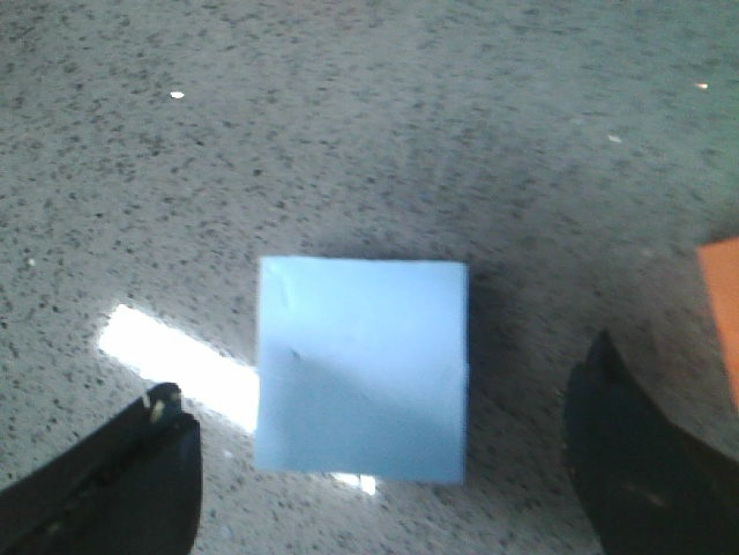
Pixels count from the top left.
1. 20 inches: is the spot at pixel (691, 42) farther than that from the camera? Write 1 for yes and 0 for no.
0
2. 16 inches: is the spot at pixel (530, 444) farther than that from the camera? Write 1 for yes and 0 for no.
0
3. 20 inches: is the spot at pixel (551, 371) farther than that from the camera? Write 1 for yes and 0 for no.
0
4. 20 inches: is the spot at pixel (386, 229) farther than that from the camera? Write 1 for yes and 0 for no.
0
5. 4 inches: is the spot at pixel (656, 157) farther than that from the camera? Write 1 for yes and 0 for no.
1
